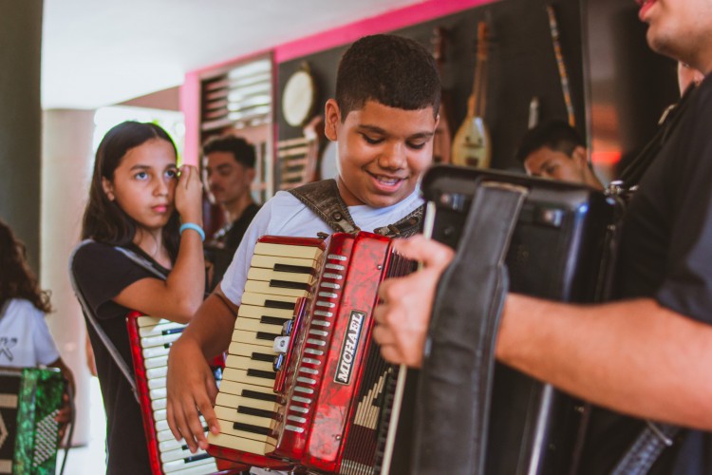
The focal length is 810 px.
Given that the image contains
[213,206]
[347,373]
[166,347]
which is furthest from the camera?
[213,206]

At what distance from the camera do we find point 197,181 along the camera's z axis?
291 centimetres

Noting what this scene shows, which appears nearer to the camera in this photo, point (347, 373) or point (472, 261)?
point (472, 261)

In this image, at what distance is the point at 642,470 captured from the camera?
43.2 inches

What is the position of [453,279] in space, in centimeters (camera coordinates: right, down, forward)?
(13, 6, 108)

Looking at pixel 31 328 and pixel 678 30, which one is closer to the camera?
pixel 678 30

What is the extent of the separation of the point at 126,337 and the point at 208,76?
20.7 feet

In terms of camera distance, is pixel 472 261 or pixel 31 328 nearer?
pixel 472 261

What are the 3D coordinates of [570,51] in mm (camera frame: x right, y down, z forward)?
(1373, -1190, 5176)

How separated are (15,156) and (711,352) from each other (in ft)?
12.6

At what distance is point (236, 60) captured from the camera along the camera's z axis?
8180mm

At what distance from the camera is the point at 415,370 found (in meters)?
1.23

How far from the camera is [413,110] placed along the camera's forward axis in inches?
73.4

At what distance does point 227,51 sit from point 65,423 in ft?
18.3

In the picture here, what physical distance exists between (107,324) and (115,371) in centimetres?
15

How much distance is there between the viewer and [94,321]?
2598mm

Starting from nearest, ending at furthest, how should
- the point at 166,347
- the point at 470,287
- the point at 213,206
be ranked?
the point at 470,287
the point at 166,347
the point at 213,206

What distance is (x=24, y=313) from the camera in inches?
145

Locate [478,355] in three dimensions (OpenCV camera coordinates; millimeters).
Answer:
(162, 156, 1064)

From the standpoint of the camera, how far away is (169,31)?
732 cm

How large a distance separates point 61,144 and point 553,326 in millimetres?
8324

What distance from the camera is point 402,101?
1857mm

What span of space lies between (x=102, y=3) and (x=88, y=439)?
3.67 metres
